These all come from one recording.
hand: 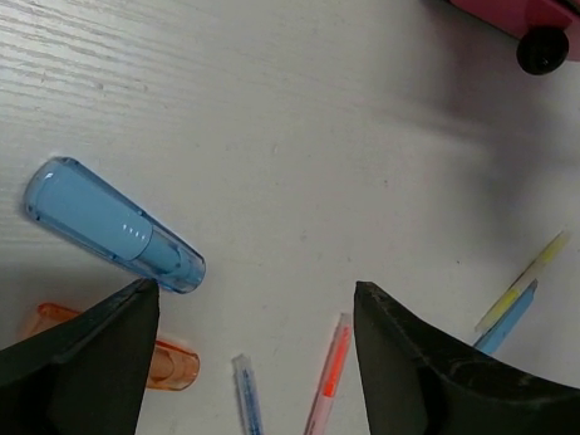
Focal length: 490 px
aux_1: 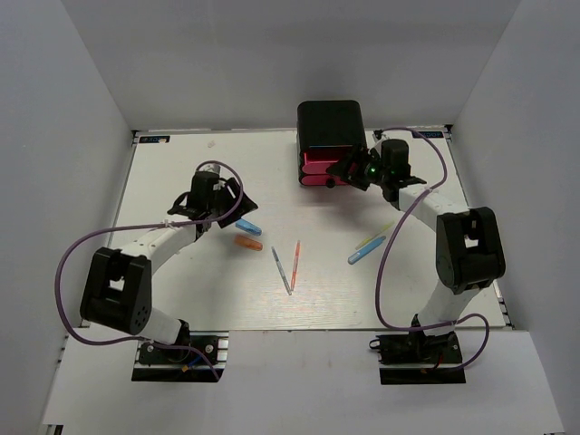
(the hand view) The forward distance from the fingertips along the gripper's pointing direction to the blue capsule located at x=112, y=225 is 5 centimetres.
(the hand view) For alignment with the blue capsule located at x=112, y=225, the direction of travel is left.
